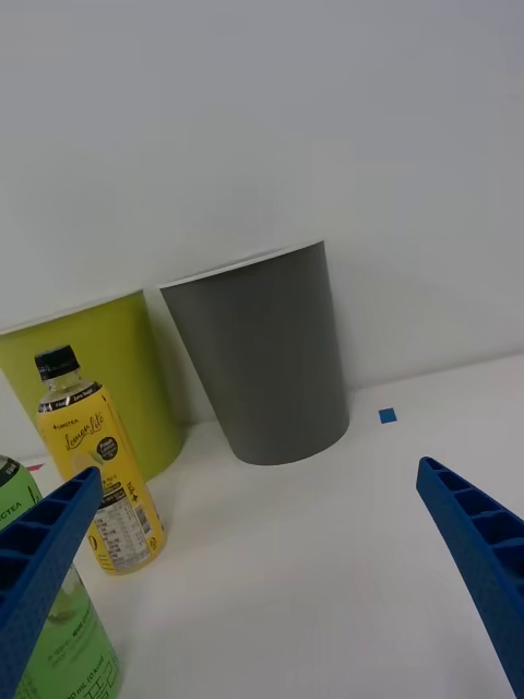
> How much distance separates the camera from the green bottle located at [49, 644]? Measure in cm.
23.6 cm
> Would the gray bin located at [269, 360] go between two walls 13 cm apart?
no
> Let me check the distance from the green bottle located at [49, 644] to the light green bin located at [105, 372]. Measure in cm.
29.2 cm
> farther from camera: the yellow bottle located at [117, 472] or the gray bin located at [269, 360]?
the gray bin
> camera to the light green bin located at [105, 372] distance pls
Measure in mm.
486 mm
